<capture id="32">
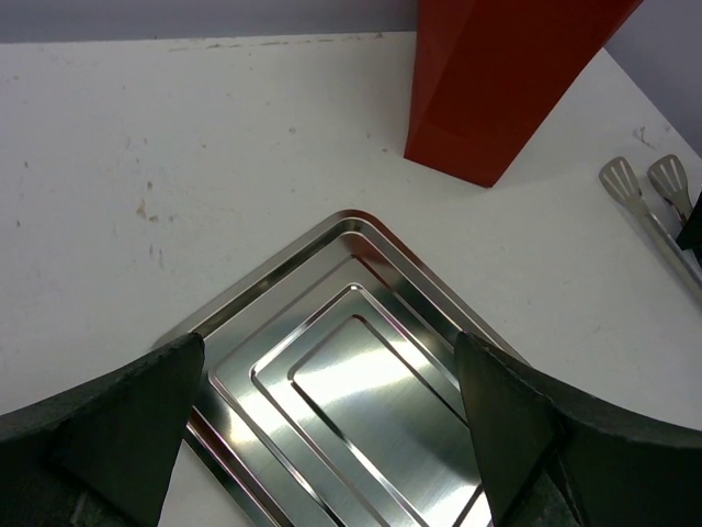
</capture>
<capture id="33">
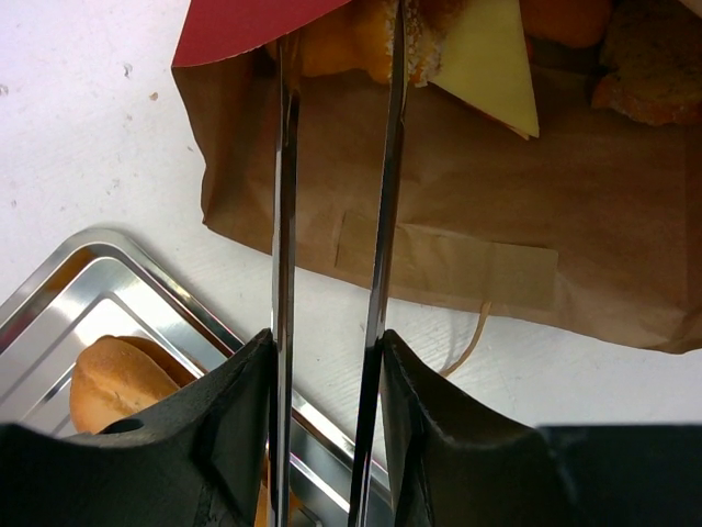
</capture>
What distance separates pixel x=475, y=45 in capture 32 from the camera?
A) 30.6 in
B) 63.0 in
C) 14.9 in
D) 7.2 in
C
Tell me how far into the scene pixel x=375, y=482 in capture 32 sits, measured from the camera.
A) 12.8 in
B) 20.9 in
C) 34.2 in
A
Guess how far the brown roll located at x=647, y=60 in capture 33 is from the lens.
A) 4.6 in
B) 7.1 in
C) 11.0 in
C
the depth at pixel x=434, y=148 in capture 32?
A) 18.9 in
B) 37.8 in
A
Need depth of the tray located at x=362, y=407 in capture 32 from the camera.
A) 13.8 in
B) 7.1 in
A
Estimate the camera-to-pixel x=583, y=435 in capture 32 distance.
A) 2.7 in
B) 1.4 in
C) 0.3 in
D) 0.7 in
A
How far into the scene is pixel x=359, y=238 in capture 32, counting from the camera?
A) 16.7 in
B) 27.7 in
A
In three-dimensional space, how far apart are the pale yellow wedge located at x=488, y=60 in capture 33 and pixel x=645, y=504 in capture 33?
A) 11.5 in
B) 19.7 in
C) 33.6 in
A
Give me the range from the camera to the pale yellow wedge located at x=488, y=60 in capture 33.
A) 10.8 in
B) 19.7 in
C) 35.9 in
A
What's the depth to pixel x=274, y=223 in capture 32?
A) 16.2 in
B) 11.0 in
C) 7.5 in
A
